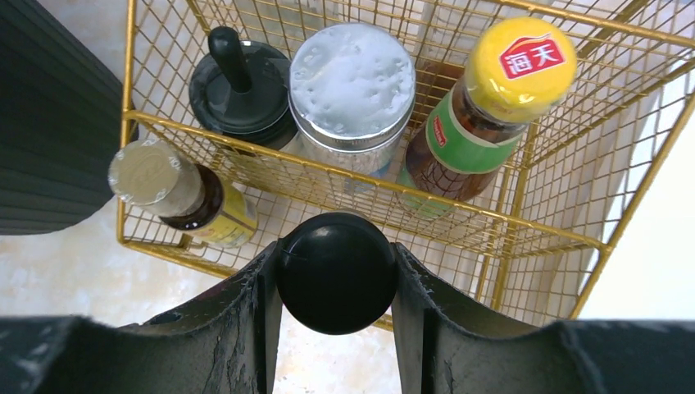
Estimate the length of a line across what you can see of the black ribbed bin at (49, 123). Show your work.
True size ~ 17.5 cm
Edge pixels: (60, 25), (60, 230)
Apparent size = 230 - 25 = 205 px
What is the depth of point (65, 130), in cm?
25.5
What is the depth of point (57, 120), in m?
0.25
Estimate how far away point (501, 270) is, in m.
0.28
